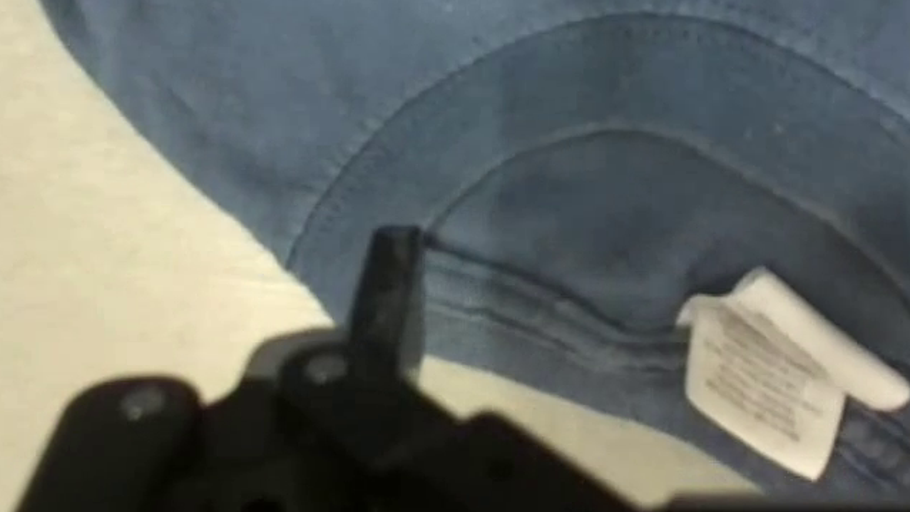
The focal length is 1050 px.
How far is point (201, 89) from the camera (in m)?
0.187
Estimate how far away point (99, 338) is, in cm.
22.8
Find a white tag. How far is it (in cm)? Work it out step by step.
Position in the image: (780, 365)
Opposite edges: (686, 304), (839, 423)
Size in pixels = sqrt((839 - 686)^2 + (423 - 304)^2) = 194 px
Actual size ≈ 3.1 cm
Distance from the camera = focal length * actual size / size in pixels = 1050 * 3.1 / 194 = 16.8 cm
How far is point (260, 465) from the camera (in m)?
0.112
